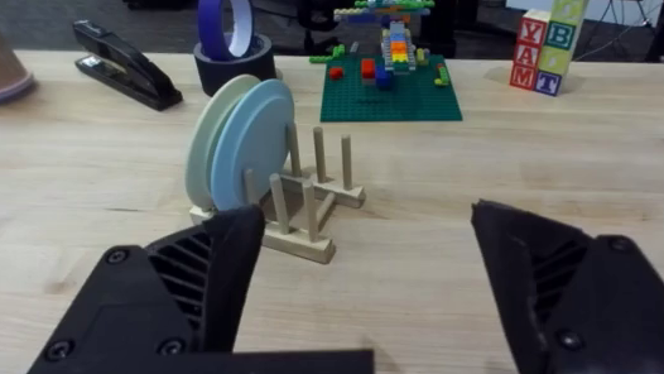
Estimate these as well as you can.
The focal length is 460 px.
Question: Of the two, the surface at (85, 90) and the surface at (279, 274), which is closest to the camera? Tell me briefly.
Answer: The surface at (279, 274), I think.

Question: Need depth of the cream plate at (211, 150) from the camera. Answer in a sentence.
Answer: The depth is 33.8 cm.

Question: Tell me the distance between the surface at (85, 90) and the pale plate at (256, 145). Tell me briefly.
Answer: 36.5 cm

Question: what is distance of the pale plate at (256, 145) to the camera
Tell me briefly.
Answer: 35.2 cm from the camera.

Question: Distance of the surface at (468, 32) from the lens? Tell me briefly.
Answer: Somewhere near 246.2 cm.

Question: Check: the surface at (179, 10) nearer than 200 cm to camera? Write 1 for yes and 0 for no.
Answer: 0

Question: Based on this photo, what's the distance between the surface at (29, 249) and the cream plate at (211, 150)? Tell me briefly.
Answer: About 18.6 cm.

